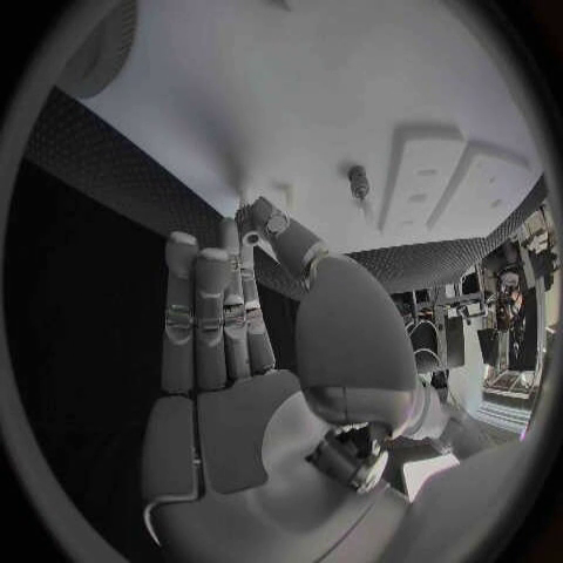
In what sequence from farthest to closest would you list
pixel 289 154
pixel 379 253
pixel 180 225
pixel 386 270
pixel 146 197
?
pixel 386 270 > pixel 379 253 > pixel 180 225 > pixel 146 197 > pixel 289 154

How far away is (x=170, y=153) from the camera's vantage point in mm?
85

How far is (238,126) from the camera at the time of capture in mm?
76

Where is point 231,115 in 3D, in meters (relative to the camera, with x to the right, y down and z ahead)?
(-0.026, -0.077, 0.070)

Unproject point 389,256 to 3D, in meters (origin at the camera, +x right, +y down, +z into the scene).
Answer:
(0.204, -0.036, 0.242)

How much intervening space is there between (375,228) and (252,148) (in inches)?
6.16

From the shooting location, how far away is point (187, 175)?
0.106 m

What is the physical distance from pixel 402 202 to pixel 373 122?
3.03 inches

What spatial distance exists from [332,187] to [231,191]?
0.286 feet

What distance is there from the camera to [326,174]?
108 millimetres

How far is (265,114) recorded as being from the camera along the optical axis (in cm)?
7.1

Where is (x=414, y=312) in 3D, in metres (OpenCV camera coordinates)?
(0.970, 0.179, 0.854)

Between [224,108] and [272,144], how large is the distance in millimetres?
36

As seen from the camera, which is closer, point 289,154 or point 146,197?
point 289,154

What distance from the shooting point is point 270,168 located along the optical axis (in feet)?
0.350

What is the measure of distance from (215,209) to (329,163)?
0.377 feet

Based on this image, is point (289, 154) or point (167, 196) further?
point (167, 196)

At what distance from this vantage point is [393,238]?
0.601 ft

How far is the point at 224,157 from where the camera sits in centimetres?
9.6

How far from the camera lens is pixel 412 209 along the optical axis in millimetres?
117

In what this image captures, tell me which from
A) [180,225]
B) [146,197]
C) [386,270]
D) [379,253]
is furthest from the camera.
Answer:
[386,270]

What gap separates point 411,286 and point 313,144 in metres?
0.578
